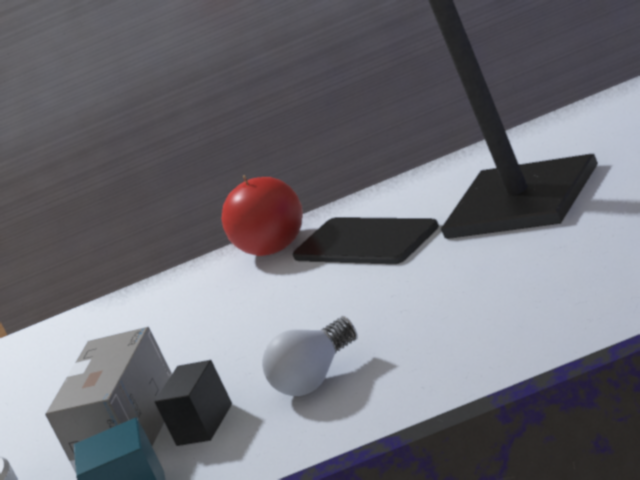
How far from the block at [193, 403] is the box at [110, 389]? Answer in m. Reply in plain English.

The 3D distance between the box at [110, 389] and the block at [193, 403] comes to 0.07 metres.

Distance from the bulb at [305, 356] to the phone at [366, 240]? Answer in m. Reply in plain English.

Taking depth into account, the phone at [366, 240] and the bulb at [305, 356] are 0.27 metres apart.

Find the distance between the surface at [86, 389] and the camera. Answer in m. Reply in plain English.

The picture puts the surface at [86, 389] at a depth of 2.05 metres.

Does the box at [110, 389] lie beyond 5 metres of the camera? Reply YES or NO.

NO.

